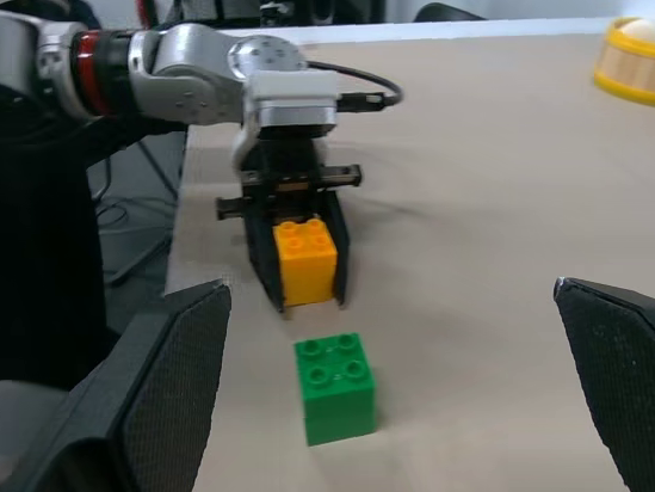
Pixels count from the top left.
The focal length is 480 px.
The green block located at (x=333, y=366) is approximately 3.0 cm in width.
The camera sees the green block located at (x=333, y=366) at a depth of 20.1 cm.
